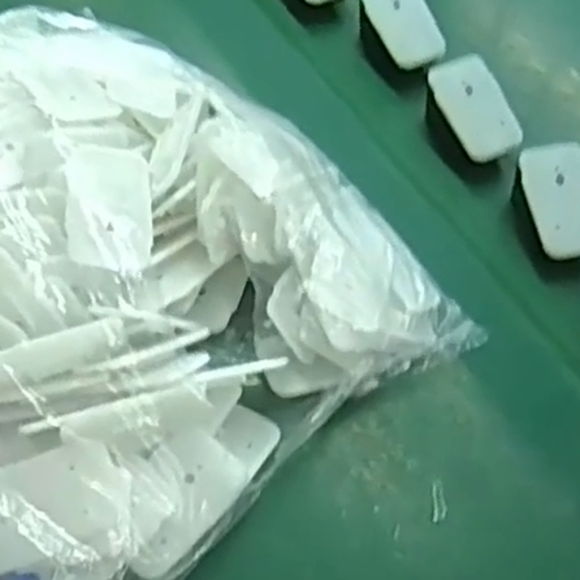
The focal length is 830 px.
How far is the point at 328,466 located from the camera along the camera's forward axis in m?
0.43

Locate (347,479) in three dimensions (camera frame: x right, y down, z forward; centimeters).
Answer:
(3.0, 9.7, 42.9)

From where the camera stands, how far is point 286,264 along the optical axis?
0.45 metres

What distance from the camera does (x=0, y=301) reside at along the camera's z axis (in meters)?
0.41

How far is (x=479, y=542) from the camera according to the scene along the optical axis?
42.6 centimetres

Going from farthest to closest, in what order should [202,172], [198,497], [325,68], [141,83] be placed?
1. [325,68]
2. [141,83]
3. [202,172]
4. [198,497]

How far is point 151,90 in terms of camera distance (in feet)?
1.61

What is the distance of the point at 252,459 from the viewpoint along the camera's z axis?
1.375 ft

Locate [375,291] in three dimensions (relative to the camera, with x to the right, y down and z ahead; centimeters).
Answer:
(4.5, 0.1, 43.7)

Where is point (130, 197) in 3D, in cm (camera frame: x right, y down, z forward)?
(-8.5, -5.0, 44.0)

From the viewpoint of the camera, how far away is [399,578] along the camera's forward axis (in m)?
0.41

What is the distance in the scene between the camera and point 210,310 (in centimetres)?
46.8

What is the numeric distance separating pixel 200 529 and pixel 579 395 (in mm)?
232

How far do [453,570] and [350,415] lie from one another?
0.09 metres

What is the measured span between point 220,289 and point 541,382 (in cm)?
19.7

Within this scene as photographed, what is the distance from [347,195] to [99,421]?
0.619 feet

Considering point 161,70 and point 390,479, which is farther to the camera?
point 161,70

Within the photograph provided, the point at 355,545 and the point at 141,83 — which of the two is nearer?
the point at 355,545

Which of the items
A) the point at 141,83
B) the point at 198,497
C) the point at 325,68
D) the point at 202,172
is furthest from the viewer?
the point at 325,68

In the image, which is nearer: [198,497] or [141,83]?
[198,497]

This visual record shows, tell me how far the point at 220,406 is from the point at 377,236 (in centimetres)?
12.8

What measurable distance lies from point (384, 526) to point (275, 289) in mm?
133

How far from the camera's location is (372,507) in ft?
1.39
